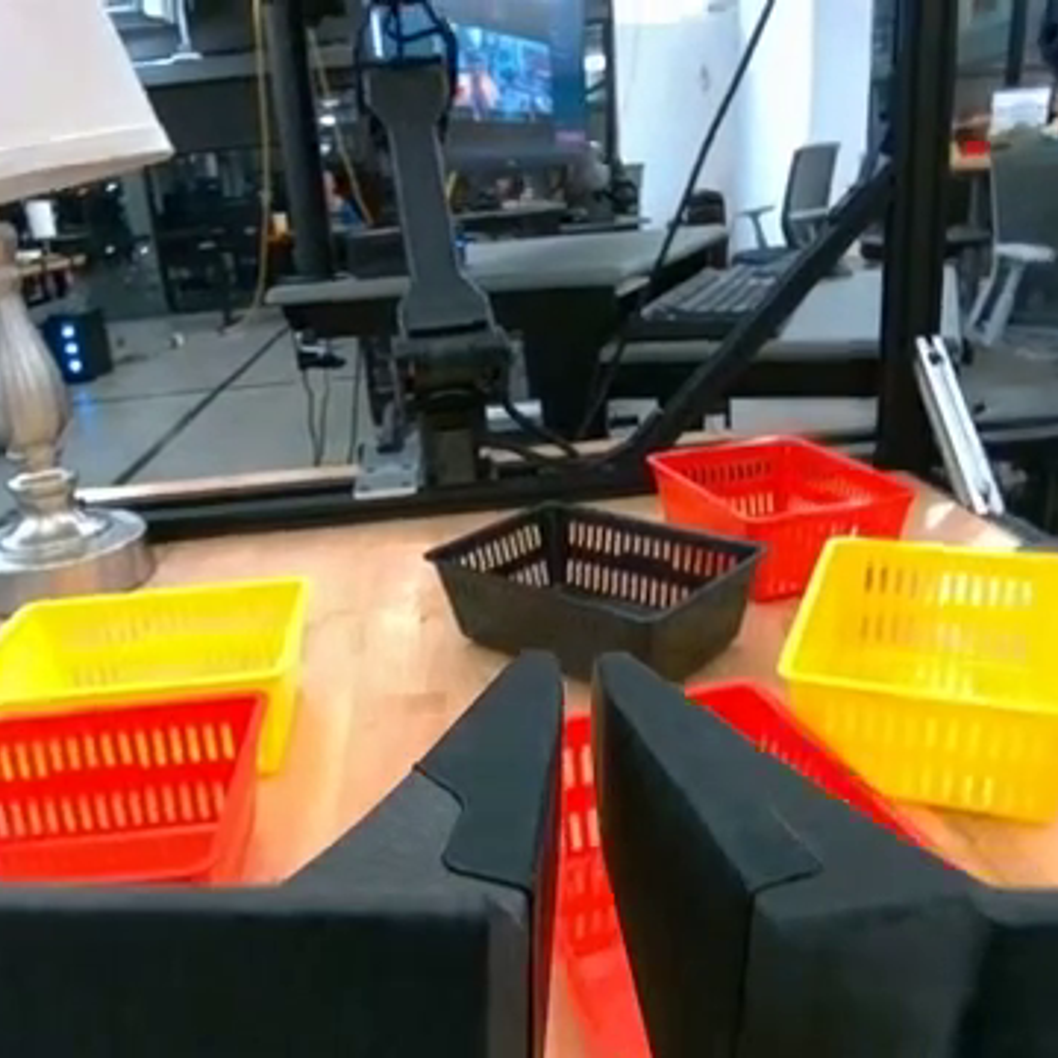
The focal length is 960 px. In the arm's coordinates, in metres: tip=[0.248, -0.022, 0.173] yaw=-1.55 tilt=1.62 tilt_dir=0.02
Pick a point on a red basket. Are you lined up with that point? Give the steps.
Red basket: pixel (77, 794)
Where the gripper would land if lowered straight down: below the image
Error right in the image ~ -0.189 m
Error up in the image ~ 0.236 m
Image right, in the arm's axes = (cos(yaw), sin(yaw)) = (cos(-1.55), sin(-1.55)) = (0.021, -1.000)
Image up, in the arm's axes = (-sin(yaw), cos(yaw)) = (1.000, 0.021)
Move = error right * image right + error up * image up = -0.189 * (0.021, -1.000) + 0.236 * (1.000, 0.021) = (0.232, 0.194) m
Target = tip + move = (0.248, -0.022) + (0.232, 0.194) = (0.480, 0.172) m
Length of the move = sqrt(0.232**2 + 0.194**2) = 0.302 m
Lined up (within 0.02 m)? 0.302 >= 0.02, so no
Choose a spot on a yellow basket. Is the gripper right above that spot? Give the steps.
Yellow basket: pixel (938, 659)
Where the gripper would land if lowered straight down: below the image
Error right in the image ~ 0.197 m
Error up in the image ~ 0.326 m
Image right, in the arm's axes = (cos(yaw), sin(yaw)) = (cos(-1.55), sin(-1.55)) = (0.021, -1.000)
Image up, in the arm's axes = (-sin(yaw), cos(yaw)) = (1.000, 0.021)
Move = error right * image right + error up * image up = 0.197 * (0.021, -1.000) + 0.326 * (1.000, 0.021) = (0.330, -0.190) m
Target = tip + move = (0.248, -0.022) + (0.330, -0.190) = (0.578, -0.212) m
Length of the move = sqrt(0.330**2 + (-0.190)**2) = 0.381 m
Lined up (within 0.02 m)? 0.381 >= 0.02, so no
